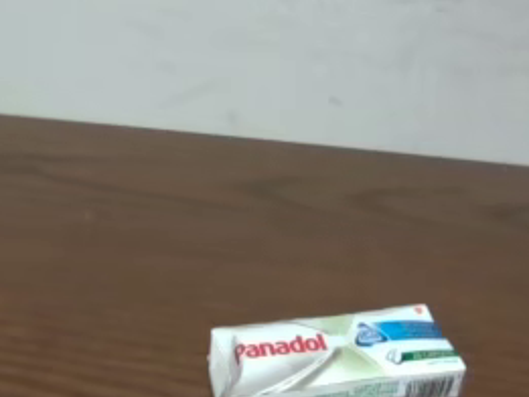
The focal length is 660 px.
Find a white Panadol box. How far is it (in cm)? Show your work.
Location: (309, 367)
Opposite edges: (210, 381), (451, 346)
Apparent span = √((451 - 210)² + (381 - 346)²) = 244 px
Real span ≈ 12.2 cm
Depth = focal length · real span / apparent span = 660 · 12.2 / 244 = 33.0 cm
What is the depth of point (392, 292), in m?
0.42
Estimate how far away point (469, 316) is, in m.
0.41
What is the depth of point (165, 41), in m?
0.57
